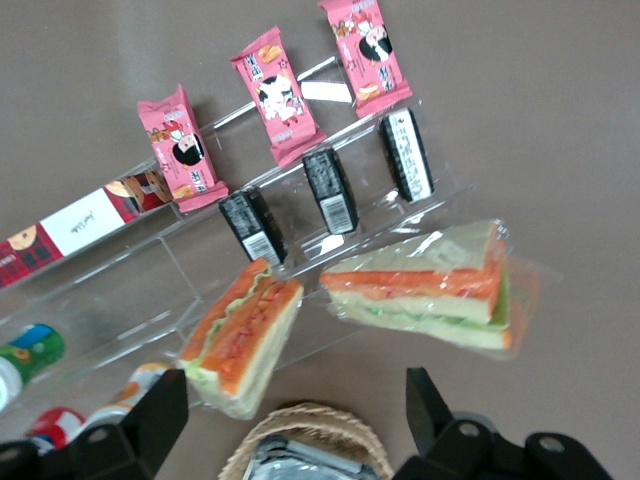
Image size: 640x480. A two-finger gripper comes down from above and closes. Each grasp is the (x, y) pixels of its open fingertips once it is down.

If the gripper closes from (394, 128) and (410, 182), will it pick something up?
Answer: No

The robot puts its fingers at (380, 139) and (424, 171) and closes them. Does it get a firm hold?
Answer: No

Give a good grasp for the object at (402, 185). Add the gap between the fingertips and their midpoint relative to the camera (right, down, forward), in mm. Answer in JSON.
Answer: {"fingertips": [[375, 163], [429, 147]], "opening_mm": 49, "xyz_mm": [69, -75, 341]}

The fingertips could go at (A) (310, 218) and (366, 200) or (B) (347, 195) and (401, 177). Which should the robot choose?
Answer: A

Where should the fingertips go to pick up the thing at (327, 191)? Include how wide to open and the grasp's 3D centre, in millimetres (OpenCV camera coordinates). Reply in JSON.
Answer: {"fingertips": [[305, 200], [358, 180]], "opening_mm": 51, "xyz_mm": [7, -46, 350]}

